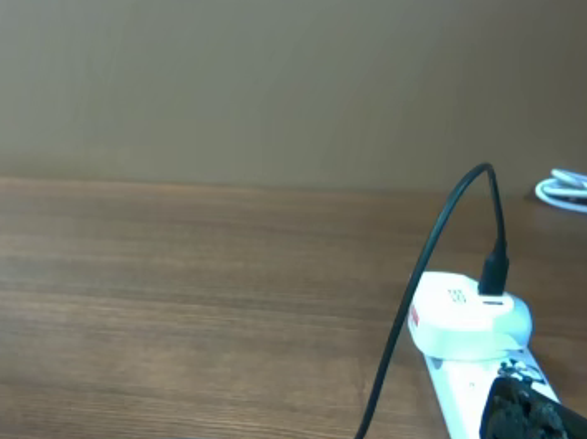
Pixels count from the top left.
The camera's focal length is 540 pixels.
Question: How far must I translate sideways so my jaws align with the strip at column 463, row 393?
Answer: 0.139m right

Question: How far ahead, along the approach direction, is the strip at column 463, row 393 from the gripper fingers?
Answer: 0.170m

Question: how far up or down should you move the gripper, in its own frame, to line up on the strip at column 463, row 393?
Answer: 0.161m down

